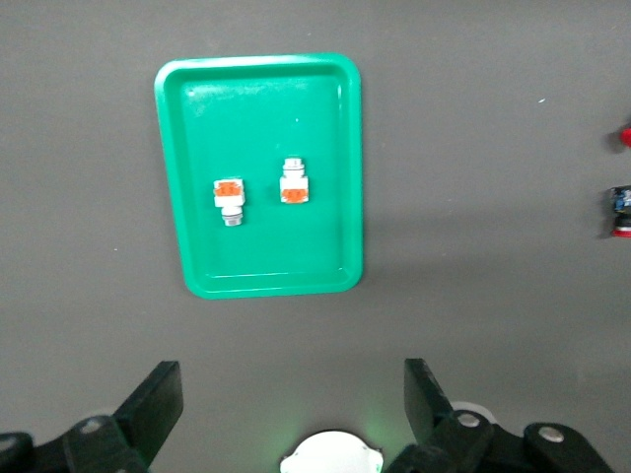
how wide would u say the green tray at <235, 115> is
Roughly is fine. Tell me briefly.

Somewhere near 26 centimetres.

